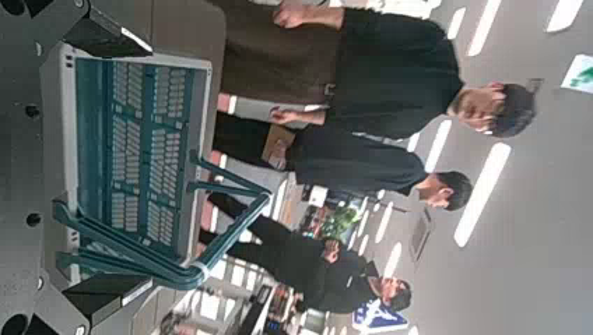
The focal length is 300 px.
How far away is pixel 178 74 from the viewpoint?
0.386m

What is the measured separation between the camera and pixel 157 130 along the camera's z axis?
417 millimetres

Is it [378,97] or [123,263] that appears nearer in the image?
[123,263]

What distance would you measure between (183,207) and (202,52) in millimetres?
378

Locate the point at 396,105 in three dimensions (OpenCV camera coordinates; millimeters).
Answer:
(378, -255, 1167)

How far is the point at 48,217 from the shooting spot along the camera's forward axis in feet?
0.769

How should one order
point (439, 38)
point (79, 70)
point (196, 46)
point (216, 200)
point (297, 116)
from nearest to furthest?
point (79, 70) → point (196, 46) → point (439, 38) → point (297, 116) → point (216, 200)

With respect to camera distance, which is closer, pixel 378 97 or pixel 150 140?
pixel 150 140

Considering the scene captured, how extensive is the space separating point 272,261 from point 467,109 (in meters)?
1.685

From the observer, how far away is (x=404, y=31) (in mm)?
1034

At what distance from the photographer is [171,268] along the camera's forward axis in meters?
0.227

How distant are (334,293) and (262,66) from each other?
174.1 cm

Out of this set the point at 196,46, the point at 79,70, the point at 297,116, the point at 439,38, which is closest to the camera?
the point at 79,70

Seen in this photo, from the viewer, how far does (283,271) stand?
2256 millimetres

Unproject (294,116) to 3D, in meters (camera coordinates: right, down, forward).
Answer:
(-0.017, -0.241, 1.330)

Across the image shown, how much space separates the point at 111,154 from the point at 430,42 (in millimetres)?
1027

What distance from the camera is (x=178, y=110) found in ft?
1.313

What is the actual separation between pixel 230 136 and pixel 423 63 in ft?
3.845

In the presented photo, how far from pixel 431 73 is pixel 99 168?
1.050 metres

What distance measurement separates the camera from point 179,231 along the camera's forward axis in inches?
17.75

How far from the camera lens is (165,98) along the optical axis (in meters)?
0.400

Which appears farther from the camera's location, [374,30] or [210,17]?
[374,30]

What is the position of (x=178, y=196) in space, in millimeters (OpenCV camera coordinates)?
(-172, 36, 434)
